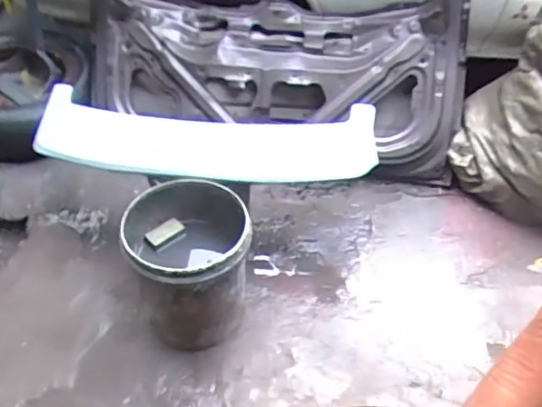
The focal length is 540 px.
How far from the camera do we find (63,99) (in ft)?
5.282

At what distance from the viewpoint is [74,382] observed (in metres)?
1.362

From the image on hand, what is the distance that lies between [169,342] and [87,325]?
8.78 inches

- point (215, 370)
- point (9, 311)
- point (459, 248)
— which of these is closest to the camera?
point (215, 370)

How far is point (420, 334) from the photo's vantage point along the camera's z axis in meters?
1.465

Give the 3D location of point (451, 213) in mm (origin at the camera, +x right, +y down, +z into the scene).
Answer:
(582, 31, 1744)

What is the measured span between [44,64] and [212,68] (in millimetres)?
685

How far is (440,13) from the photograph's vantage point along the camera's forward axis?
5.403 ft

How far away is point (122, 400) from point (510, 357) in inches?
45.88

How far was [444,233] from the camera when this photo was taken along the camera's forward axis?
5.580ft

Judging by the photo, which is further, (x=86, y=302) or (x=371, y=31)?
(x=371, y=31)

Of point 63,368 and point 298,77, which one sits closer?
point 63,368

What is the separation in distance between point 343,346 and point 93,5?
4.371 feet

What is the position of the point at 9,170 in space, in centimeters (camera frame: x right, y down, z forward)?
(-85.3, -10.8, 177.0)

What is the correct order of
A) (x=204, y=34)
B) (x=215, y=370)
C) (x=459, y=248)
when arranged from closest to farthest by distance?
(x=215, y=370), (x=459, y=248), (x=204, y=34)

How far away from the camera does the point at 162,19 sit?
1800mm

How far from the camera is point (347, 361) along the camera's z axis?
55.81 inches

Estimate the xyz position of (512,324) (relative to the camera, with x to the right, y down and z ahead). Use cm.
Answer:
(66.0, 33.1, 148.2)

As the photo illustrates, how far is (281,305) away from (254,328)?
0.110 metres

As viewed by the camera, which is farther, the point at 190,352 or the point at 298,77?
the point at 298,77

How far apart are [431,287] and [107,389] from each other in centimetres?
93.2

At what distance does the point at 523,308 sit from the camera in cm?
150.6

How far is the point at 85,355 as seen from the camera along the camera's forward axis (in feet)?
4.531
